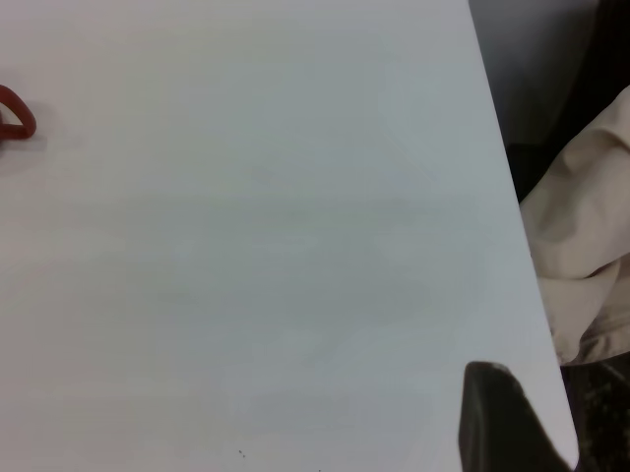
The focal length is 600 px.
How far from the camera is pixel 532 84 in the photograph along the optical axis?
3.746ft

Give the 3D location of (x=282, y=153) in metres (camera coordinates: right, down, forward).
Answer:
(-0.027, -0.084, 0.575)

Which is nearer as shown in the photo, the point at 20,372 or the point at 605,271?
the point at 20,372

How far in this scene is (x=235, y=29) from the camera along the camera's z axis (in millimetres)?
650

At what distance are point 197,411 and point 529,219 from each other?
24.16 inches

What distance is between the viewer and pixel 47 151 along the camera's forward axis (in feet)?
1.839

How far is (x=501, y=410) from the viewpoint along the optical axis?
0.335 ft

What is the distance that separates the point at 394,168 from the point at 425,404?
0.735ft

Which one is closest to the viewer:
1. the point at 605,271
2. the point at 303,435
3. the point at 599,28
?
the point at 303,435

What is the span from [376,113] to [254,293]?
230 mm

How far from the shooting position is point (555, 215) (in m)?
0.848

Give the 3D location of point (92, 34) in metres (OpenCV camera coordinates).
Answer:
(-0.228, -0.217, 0.634)

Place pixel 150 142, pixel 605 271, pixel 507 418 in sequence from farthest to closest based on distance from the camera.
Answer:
pixel 605 271, pixel 150 142, pixel 507 418

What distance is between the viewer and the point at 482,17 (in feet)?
3.359

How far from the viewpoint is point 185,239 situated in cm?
52.5

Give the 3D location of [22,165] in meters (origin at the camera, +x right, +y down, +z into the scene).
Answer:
(-0.262, -0.069, 0.552)

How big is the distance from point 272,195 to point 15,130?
23.7 cm

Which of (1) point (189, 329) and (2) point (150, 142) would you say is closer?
(1) point (189, 329)

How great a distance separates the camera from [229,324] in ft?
1.610

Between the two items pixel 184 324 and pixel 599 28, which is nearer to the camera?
pixel 184 324

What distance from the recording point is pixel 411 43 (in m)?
0.654

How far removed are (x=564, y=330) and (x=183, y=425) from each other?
0.524m

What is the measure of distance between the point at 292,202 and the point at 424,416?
0.716 feet
